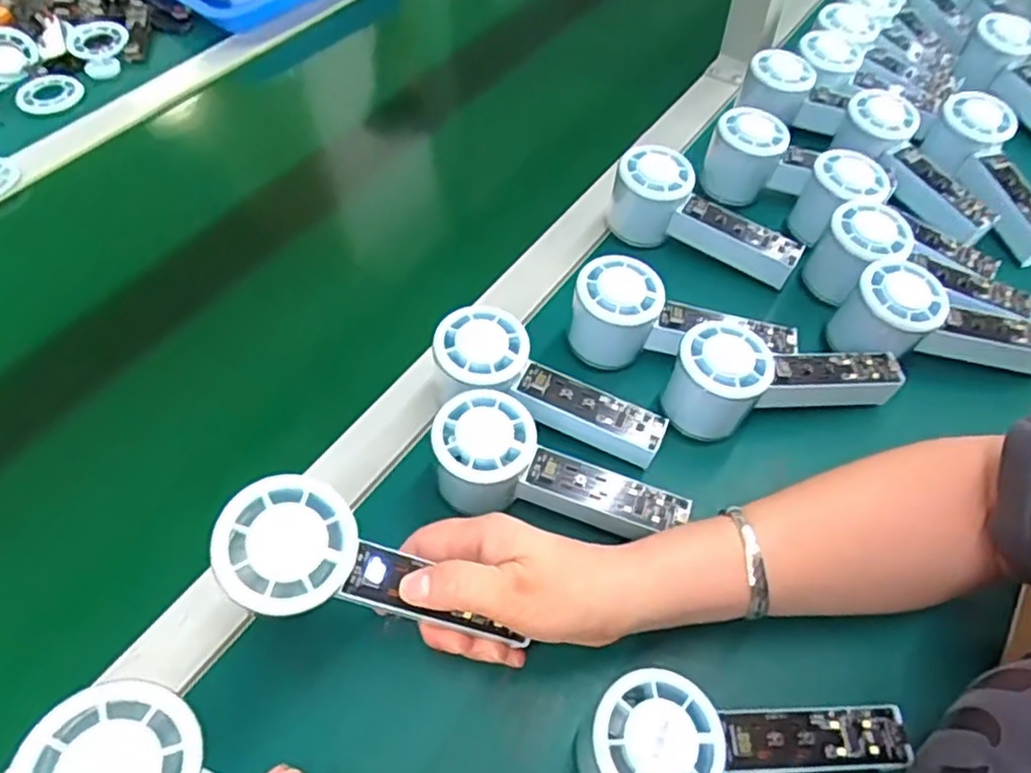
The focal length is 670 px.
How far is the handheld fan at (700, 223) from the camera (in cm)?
52.2
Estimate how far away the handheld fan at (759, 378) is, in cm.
44.4
